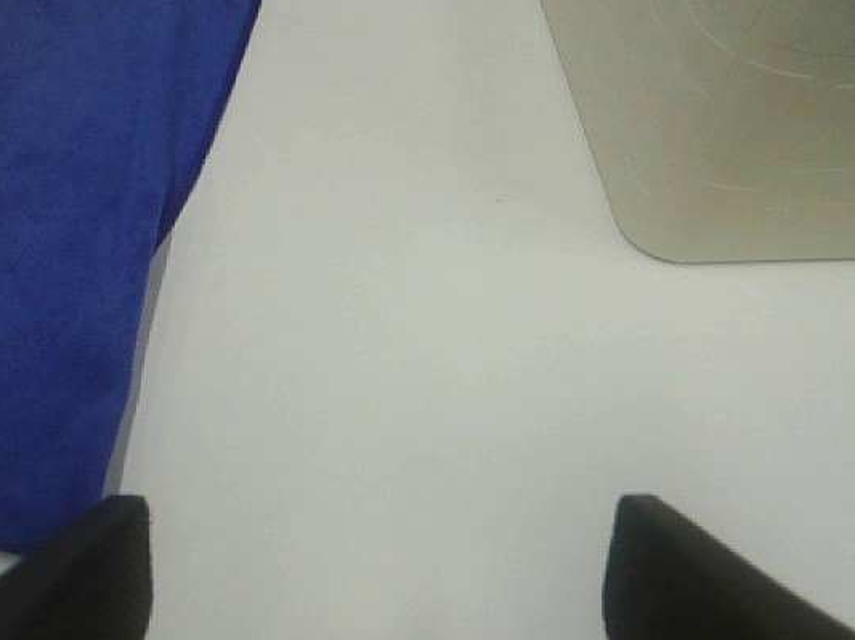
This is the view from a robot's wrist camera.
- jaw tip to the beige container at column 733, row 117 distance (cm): 30.8
